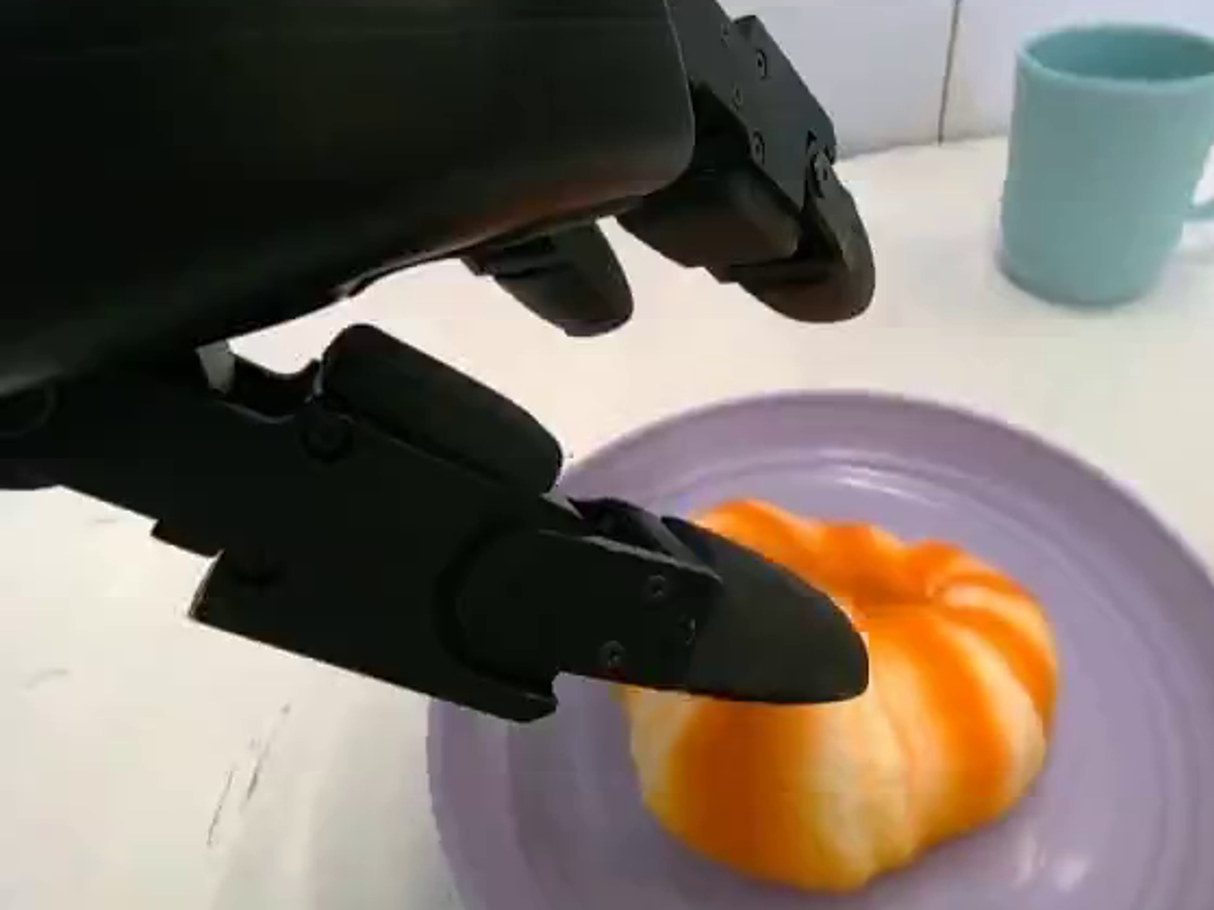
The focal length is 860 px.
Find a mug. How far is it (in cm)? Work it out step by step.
Location: (1119, 161)
Edges: (1126, 303), (1157, 27)
Span in the image = √((1157 − 1126)² + (303 − 27)²) = 278 px
Actual span ≈ 11.1 cm
Distance from the camera = focal length × actual span / span in the image = 860 × 11.1 / 278 = 34.3 cm
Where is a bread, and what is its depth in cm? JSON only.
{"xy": [869, 739], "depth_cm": 17.4}
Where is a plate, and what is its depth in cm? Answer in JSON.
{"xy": [1173, 587], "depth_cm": 22.9}
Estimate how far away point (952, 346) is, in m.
0.348
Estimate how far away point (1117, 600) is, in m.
0.238
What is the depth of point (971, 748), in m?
0.180
